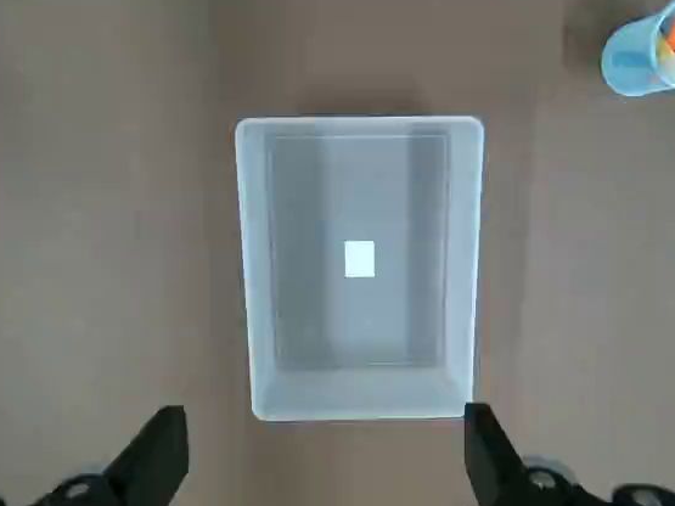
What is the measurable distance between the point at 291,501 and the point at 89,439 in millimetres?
283

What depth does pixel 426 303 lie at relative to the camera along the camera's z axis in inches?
23.29

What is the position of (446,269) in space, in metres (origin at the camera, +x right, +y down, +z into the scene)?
(0.136, 0.020, 0.581)

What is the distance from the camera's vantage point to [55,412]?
2.083 ft

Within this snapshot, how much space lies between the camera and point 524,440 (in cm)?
63.0

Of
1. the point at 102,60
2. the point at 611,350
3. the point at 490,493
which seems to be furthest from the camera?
the point at 611,350

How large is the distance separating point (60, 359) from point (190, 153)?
31.9 centimetres

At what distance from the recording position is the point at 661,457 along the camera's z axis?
63.2cm

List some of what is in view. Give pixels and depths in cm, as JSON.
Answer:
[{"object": "small white label", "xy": [360, 258], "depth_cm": 58.1}]

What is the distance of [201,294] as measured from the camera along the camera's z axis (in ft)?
1.954

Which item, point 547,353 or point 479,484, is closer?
point 479,484

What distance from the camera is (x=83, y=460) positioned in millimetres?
649

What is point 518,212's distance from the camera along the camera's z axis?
56.4cm

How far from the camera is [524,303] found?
589 millimetres

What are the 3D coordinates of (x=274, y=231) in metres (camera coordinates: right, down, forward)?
(-0.076, -0.026, 0.576)

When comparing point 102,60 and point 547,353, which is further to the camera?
point 547,353

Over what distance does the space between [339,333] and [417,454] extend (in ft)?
0.664

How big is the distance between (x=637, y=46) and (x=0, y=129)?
0.711 metres
